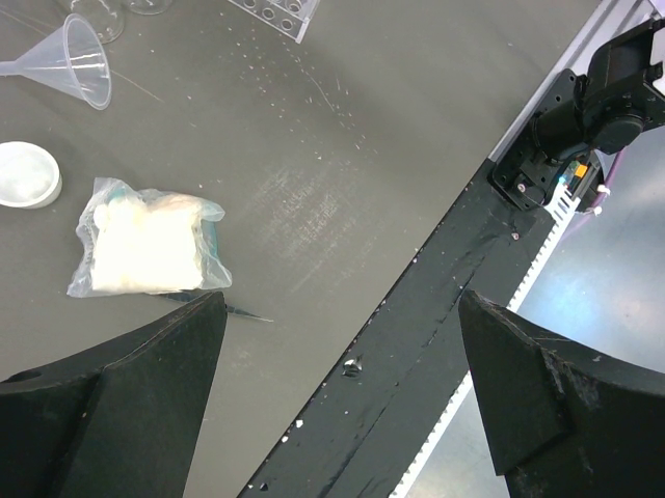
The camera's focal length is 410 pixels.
[request] how far is the spot at pixel (9, 261) from the spot at pixel (335, 317) in real life
(Unit: cm)
[reply] ~25.4 centimetres
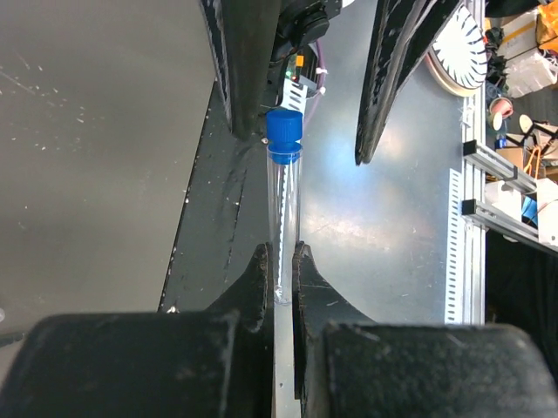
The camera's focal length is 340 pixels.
[request] how far is the spot at pixel (291, 162) from the spot at pixel (90, 114) in real life
(Unit: cm)
[reply] ~29.2 centimetres
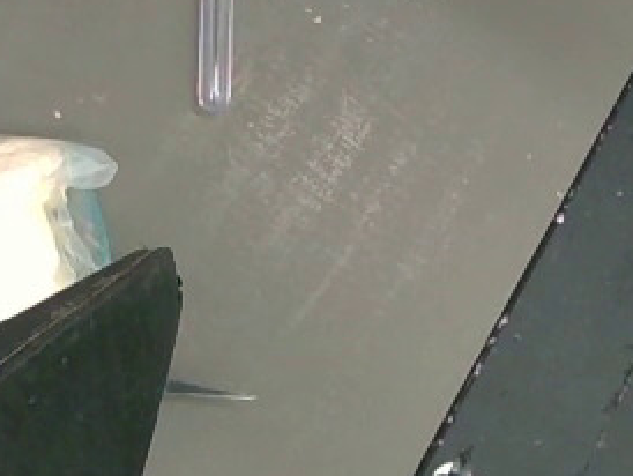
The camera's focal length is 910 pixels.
[request] how far is the spot at pixel (303, 403) from the spot at pixel (202, 49) in real life
(Unit: cm)
[reply] ~14.5 centimetres
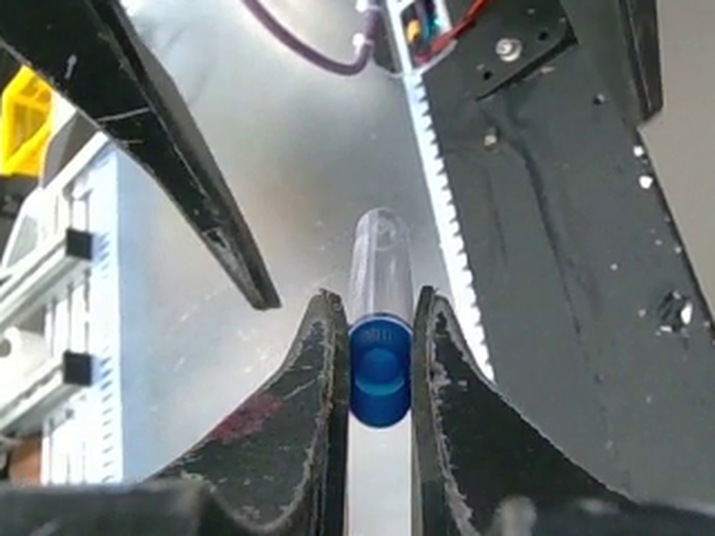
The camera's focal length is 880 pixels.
[request] how far is the spot at pixel (284, 380) from the spot at pixel (434, 374) in real life
(Unit: cm)
[reply] ~1.8 centimetres
